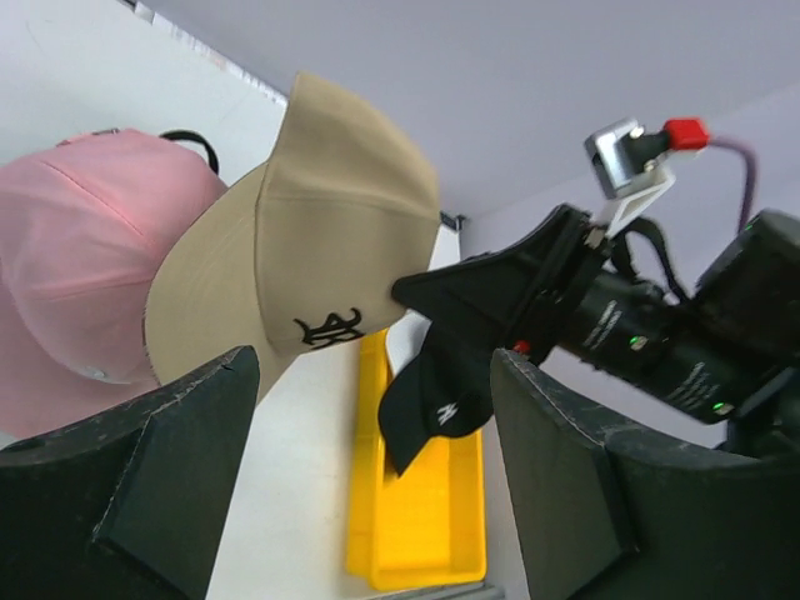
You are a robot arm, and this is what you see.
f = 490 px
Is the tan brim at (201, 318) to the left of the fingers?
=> yes
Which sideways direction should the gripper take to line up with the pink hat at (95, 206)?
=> left
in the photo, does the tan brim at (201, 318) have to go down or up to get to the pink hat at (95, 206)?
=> up
